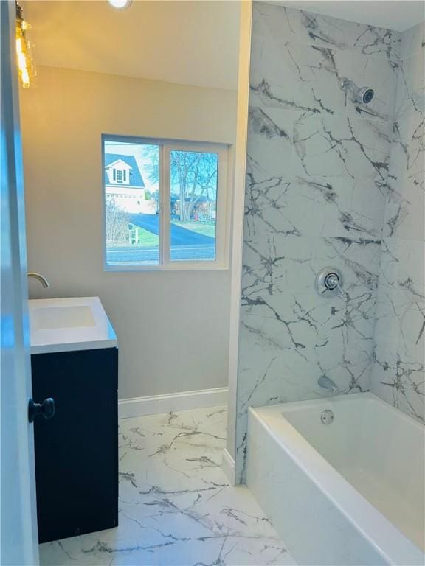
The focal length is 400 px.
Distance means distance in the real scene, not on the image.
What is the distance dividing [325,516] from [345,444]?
78 centimetres

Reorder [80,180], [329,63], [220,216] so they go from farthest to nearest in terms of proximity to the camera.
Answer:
[220,216], [80,180], [329,63]

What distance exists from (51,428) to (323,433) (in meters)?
1.40

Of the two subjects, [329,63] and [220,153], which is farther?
[220,153]

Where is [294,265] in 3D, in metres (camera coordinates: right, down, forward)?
(0.43, -0.09, 2.09)

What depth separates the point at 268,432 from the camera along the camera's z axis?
1.93 metres

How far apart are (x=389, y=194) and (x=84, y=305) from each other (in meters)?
1.85

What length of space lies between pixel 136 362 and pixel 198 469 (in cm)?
87

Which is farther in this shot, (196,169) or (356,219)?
(196,169)

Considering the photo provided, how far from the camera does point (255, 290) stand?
2.06 metres

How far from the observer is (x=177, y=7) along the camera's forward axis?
80.6 inches

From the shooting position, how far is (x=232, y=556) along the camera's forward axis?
174 centimetres

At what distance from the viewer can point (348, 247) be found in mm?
2180

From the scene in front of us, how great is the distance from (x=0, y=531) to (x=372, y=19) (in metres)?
2.44

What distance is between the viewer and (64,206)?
2.53 m

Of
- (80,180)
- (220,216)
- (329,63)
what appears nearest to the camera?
(329,63)

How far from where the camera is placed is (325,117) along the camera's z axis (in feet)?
6.59

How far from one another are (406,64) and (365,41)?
0.80ft

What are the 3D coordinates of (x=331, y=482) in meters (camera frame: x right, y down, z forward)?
(0.47, 0.78, 1.56)

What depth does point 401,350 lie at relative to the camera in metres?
2.13

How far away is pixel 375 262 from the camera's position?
2.25 metres

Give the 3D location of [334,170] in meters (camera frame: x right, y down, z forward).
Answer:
(0.64, -0.59, 2.07)

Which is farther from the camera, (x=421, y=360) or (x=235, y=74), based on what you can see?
(x=235, y=74)
